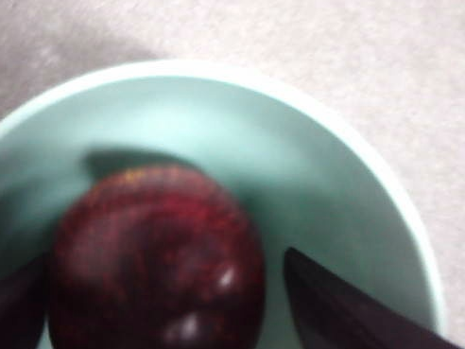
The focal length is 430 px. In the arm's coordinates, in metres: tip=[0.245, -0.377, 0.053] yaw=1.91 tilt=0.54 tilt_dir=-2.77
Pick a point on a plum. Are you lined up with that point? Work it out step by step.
Plum: pixel (156, 275)
Spot straight below the gripper: (174, 262)
Error right in the image ≈ -0.003 m
Error up in the image ≈ -0.001 m
Image right, in the arm's axes = (cos(yaw), sin(yaw)) = (cos(1.91), sin(1.91)) = (-0.333, 0.943)
Image up, in the arm's axes = (-sin(yaw), cos(yaw)) = (-0.943, -0.333)
Move = error right × image right + error up × image up = -0.003 × (-0.333, 0.943) + (-0.001) × (-0.943, -0.333) = (0.002, -0.002) m
Target = tip + move = (0.245, -0.377) + (0.002, -0.002) = (0.247, -0.379) m
Length of the move = √(0.002² + (-0.002)²) = 0.003 m
Lined up (within 0.02 m)? 0.003 < 0.02, so yes
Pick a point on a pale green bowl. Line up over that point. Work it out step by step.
Pale green bowl: pixel (353, 178)
Spot straight below the gripper: (174, 262)
Error right in the image ≈ 0.046 m
Error up in the image ≈ 0.022 m
Image right, in the arm's axes = (cos(yaw), sin(yaw)) = (cos(1.91), sin(1.91)) = (-0.333, 0.943)
Image up, in the arm's axes = (-sin(yaw), cos(yaw)) = (-0.943, -0.333)
Move = error right × image right + error up × image up = 0.046 × (-0.333, 0.943) + 0.022 × (-0.943, -0.333) = (-0.036, 0.036) m
Target = tip + move = (0.245, -0.377) + (-0.036, 0.036) = (0.209, -0.341) m
Length of the move = √((-0.036)² + 0.036²) = 0.051 m
Lined up already (within 0.02 m)? 0.051 ≥ 0.02, so no
